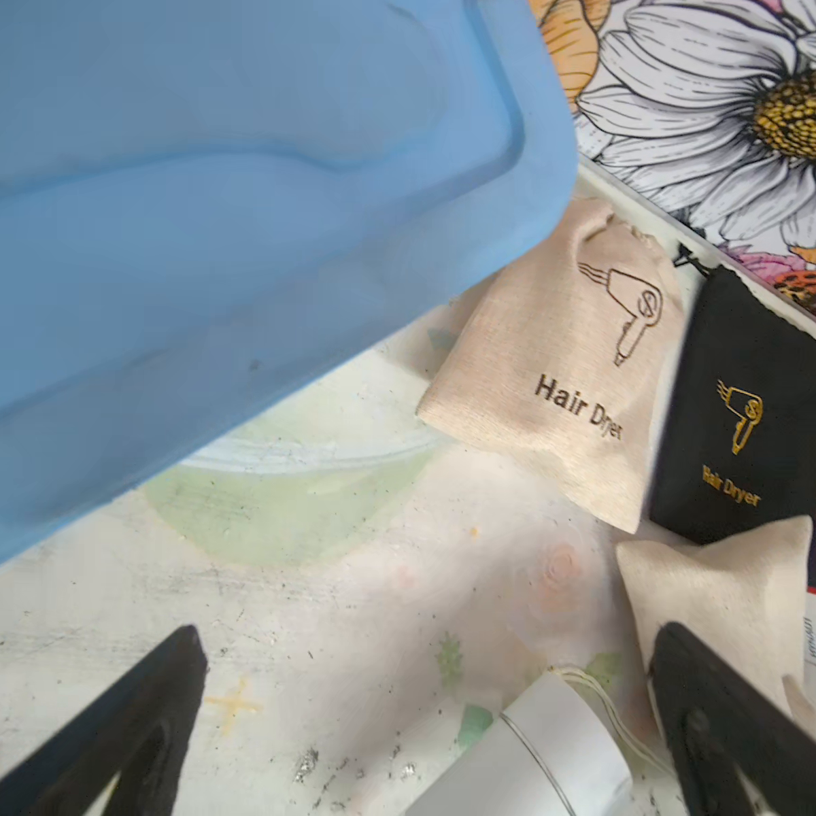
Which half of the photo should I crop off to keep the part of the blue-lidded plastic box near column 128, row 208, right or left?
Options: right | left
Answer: right
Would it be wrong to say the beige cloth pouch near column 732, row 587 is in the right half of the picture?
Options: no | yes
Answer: no
